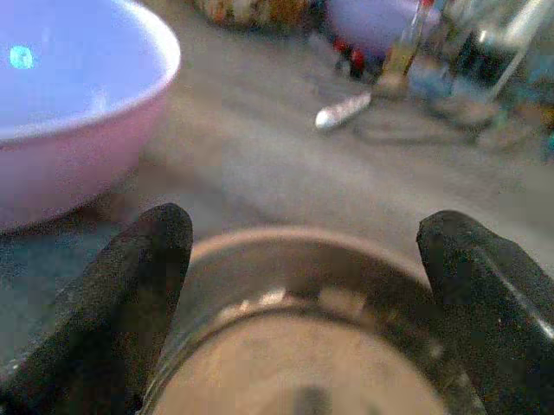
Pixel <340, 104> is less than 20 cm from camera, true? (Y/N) N
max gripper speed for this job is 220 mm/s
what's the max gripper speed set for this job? the max gripper speed is 220 mm/s.
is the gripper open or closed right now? the gripper is open.
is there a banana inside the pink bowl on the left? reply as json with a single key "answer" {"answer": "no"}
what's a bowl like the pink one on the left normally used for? holding food or liquids
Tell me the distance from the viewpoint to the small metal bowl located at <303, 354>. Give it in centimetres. ~12.4 cm
